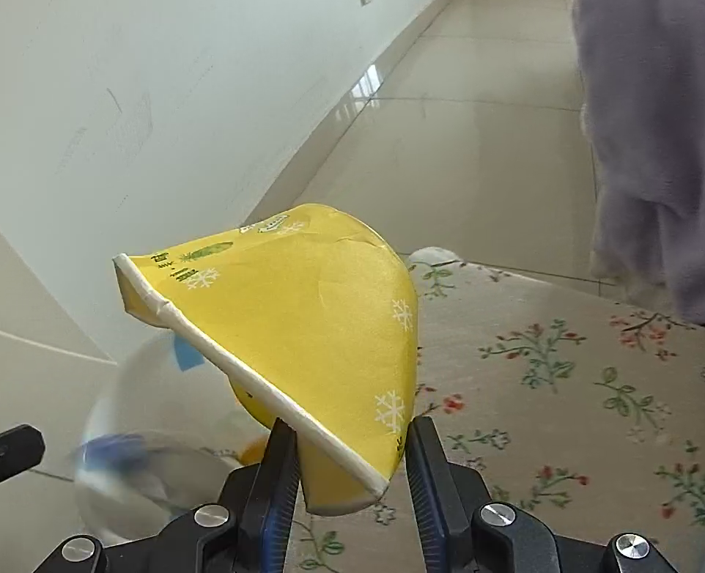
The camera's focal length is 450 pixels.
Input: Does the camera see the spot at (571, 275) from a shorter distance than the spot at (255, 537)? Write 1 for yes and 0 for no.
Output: 0
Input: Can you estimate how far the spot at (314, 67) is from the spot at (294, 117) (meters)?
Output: 0.142
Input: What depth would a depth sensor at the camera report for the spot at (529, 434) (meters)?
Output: 0.193
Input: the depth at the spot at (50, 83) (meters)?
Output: 0.388
